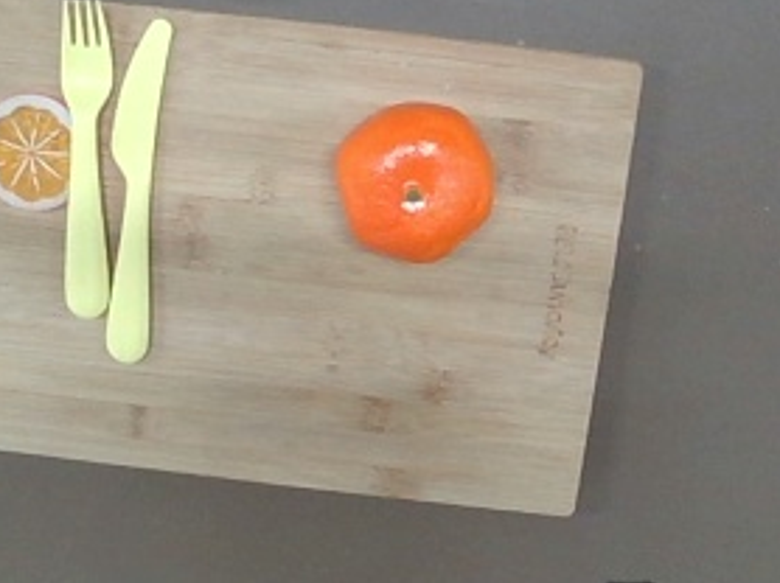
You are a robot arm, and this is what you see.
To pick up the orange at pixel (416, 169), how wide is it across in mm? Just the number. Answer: 68
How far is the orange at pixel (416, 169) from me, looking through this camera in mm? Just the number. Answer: 479
